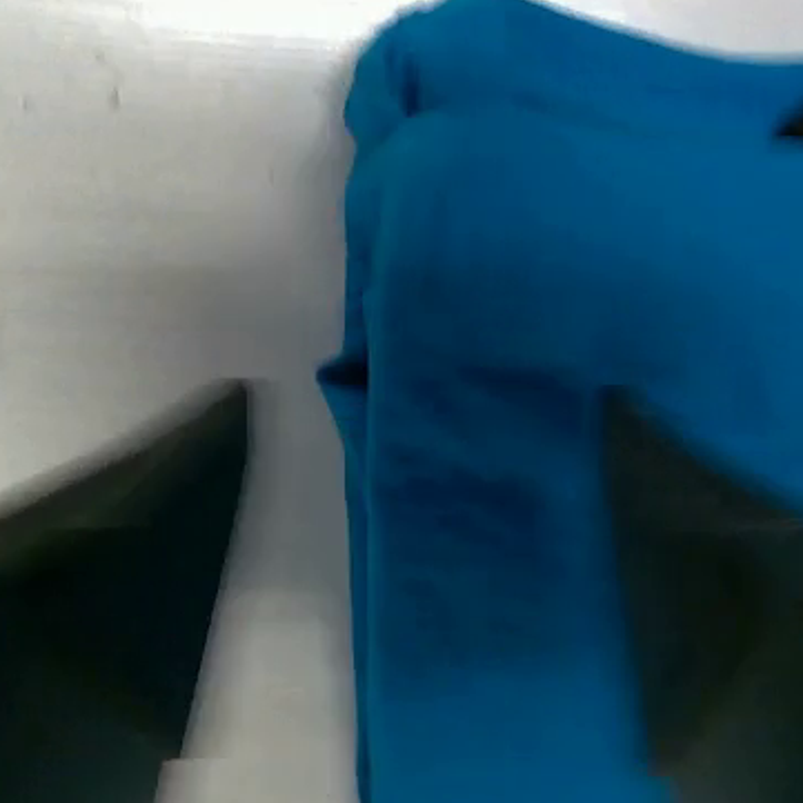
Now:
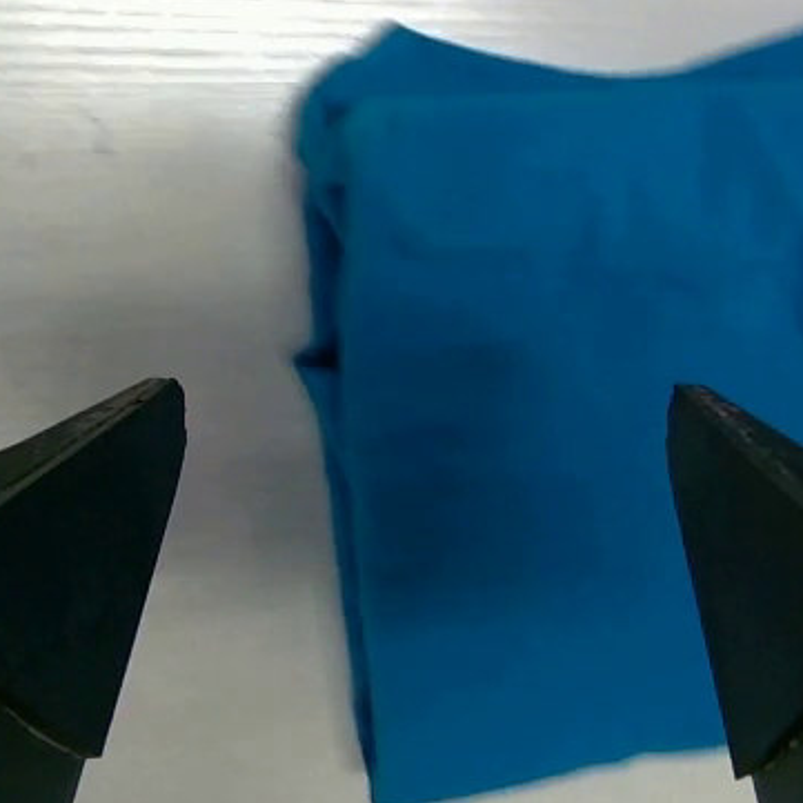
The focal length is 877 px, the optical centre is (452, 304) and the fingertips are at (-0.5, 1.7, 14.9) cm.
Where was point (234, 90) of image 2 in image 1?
[274, 37]
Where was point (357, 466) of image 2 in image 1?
[375, 509]
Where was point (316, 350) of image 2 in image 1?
[345, 365]
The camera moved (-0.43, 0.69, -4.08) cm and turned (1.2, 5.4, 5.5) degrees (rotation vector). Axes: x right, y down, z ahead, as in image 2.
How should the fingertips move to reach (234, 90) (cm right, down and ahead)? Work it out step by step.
In image 1: (274, 37)
Lens distortion: small
Corrected for the turn = (274, 37) rotated by (-1.2, -5.4, -5.5) degrees = (163, 73)
Shift in x = 163 − 234 = -71 px
Pixels from centre = 163 − 452 = -289 px
Depth = (focal length × move right − pixels from centre × move ahead) ÷ shift = (877 × (-0.43) − (-289) × (-4.08)) ÷ (-71) = (-377.11 − 1179.12) ÷ (-71) = -1556.23 ÷ (-71) = 21.9 cm
Right of the camera = (x − centre x) × depth ÷ focal length = (234 − 452) × 21.9 ÷ 877 = -5.4 cm
Down from the camera = (y − centre y) × depth ÷ focal length = (90 − 304) × 21.9 ÷ 877 = -5.3 cm
From the fingertips = (right, down, depth) − fingertips = (-5.4, -5.3, 21.9) − (-0.5, 1.7, 14.9) = (-4.9, -7.0, 7.0) cm
If I closed now, would that point be between the fingertips? no
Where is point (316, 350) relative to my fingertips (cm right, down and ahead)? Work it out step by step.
In image 1: (345, 365)
Lens distortion: small
Corrected for the turn = (345, 365) rotated by (-1.2, -5.4, -5.5) degrees = (267, 399)
Shift in x = 267 − 316 = -49 px
Pixels from centre = 267 − 452 = -185 px
Depth = (focal length × move right − pixels from centre × move ahead) ÷ shift = (877 × (-0.43) − (-185) × (-4.08)) ÷ (-49) = (-377.11 − 754.8) ÷ (-49) = -1131.91 ÷ (-49) = 23.1 cm
Right of the camera = (x − centre x) × depth ÷ focal length = (316 − 452) × 23.1 ÷ 877 = -3.6 cm
Down from the camera = (y − centre y) × depth ÷ focal length = (350 − 304) × 23.1 ÷ 877 = 1.2 cm
From the fingertips = (right, down, depth) − fingertips = (-3.6, 1.2, 23.1) − (-0.5, 1.7, 14.9) = (-3.1, -0.5, 8.2) cm
If I closed now, would that point be between the fingertips? no
